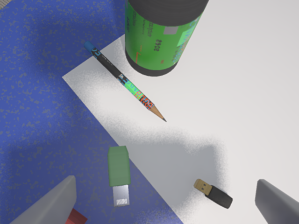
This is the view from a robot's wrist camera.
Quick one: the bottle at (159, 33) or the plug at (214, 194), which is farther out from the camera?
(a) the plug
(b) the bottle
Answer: a
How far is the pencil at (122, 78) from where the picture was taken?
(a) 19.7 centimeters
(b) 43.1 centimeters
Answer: a
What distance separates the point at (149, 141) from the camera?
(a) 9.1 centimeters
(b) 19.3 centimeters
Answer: b
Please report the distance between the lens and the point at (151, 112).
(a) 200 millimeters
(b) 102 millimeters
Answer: a
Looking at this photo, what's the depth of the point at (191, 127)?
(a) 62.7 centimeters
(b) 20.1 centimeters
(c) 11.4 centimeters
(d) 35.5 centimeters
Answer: b
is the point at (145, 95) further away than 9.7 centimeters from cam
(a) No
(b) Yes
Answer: b
